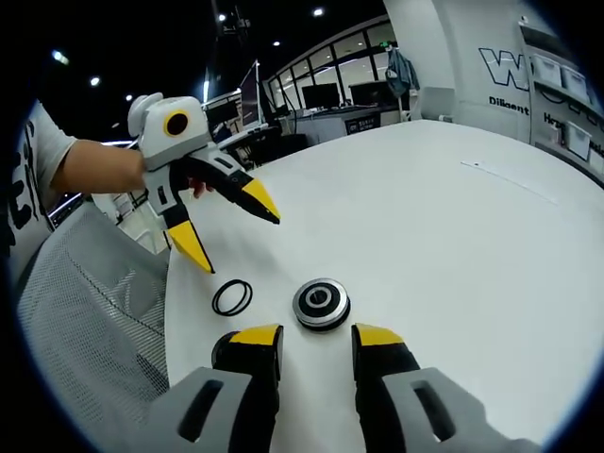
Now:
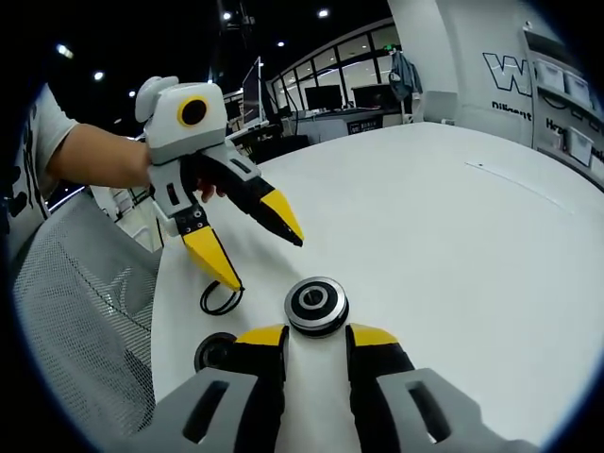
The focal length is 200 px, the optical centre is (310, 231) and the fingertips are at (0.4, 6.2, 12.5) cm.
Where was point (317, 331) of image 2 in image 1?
[322, 327]
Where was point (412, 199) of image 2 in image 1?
[409, 201]
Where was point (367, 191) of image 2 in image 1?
[365, 194]
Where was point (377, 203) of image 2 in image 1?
[374, 206]
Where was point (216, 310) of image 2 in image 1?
[228, 311]
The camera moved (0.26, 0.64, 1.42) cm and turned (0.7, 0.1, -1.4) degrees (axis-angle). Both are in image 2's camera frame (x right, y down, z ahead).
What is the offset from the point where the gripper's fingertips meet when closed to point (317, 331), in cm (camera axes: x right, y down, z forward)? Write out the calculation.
Same point in image 1: (322, 327)
Lens distortion: small
With the camera's turn undone = (322, 327) rotated by (-0.7, -0.1, 1.4) degrees = (319, 330)
Shift in x = 319 - 317 = 2 px, too small to triangulate
Depth ≈ 11.4 cm
Right of the camera ≈ 0.4 cm
Down from the camera ≈ 6.2 cm
From the fingertips = (right, down, depth) - fingertips = (0.4, 6.2, 11.4) - (0.4, 6.2, 12.5) = (0.0, 0.0, -1.1) cm
Between the fingers? yes
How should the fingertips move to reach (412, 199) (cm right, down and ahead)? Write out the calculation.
Same point in image 1: (409, 201)
Lens distortion: small
With the camera's turn undone = (409, 201) rotated by (-0.7, -0.1, 1.4) degrees = (409, 206)
Shift in y = 206 - 199 = 7 px, too small to triangulate
Depth ≈ 23.3 cm
Right of the camera ≈ 13.2 cm
Down from the camera ≈ -4.2 cm
From the fingertips = (right, down, depth) - fingertips = (13.2, -4.2, 23.3) - (0.4, 6.2, 12.5) = (12.8, -10.4, 10.8) cm
Between the fingers? no
